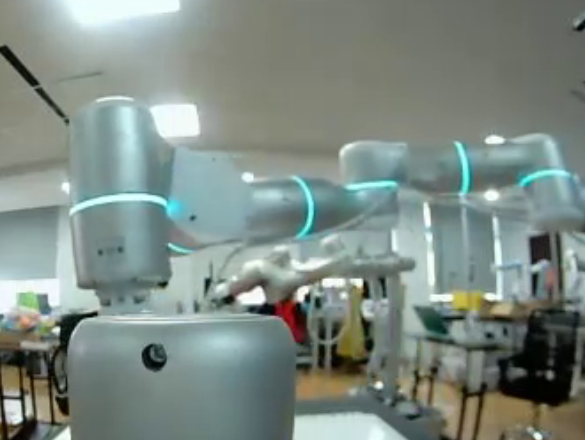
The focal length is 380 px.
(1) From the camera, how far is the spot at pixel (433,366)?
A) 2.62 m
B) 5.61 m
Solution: A
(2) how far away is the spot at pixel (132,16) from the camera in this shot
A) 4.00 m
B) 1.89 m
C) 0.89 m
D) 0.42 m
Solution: B
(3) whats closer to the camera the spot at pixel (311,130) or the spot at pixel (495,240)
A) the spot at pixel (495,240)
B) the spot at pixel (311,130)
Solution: B
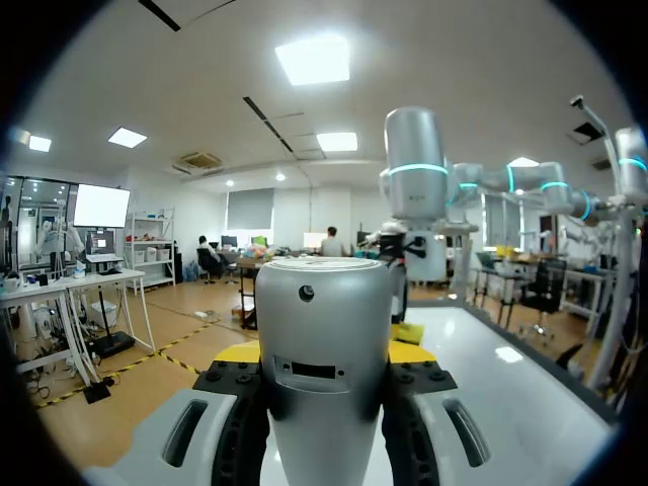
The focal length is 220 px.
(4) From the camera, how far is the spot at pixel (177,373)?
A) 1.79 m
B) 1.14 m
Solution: B
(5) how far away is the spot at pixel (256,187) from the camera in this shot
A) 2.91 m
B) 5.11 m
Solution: B
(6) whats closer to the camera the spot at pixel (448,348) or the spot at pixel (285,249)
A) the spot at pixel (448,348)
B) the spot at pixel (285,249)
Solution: A
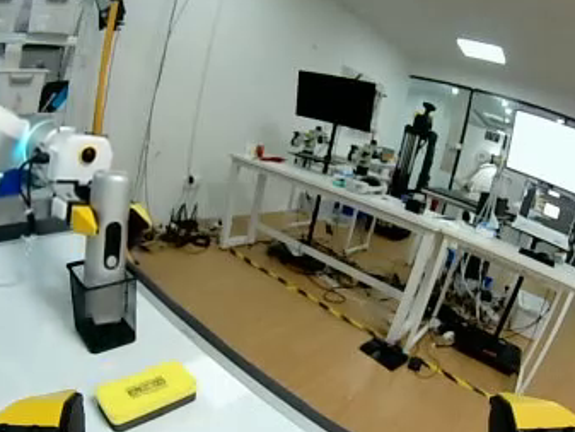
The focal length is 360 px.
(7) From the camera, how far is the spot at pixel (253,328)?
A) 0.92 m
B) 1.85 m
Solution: B
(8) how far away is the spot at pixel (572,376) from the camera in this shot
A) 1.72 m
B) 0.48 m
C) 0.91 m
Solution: A
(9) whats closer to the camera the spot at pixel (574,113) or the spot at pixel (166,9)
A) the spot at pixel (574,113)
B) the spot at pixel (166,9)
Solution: B
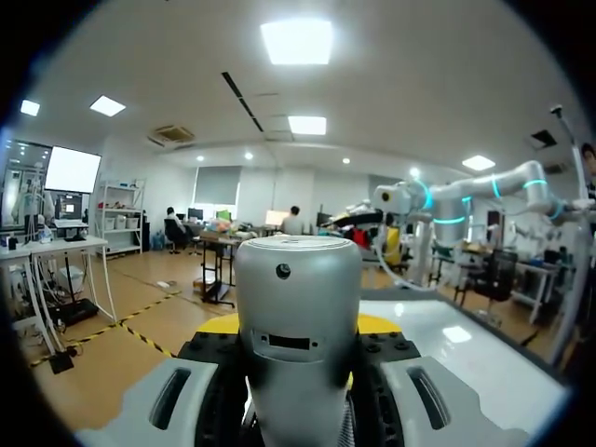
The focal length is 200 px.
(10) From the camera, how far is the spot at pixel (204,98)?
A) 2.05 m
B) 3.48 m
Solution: A
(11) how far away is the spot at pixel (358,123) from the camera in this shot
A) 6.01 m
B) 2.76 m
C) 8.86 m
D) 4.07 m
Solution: B
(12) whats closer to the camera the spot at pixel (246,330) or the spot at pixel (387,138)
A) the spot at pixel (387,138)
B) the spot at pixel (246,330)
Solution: B
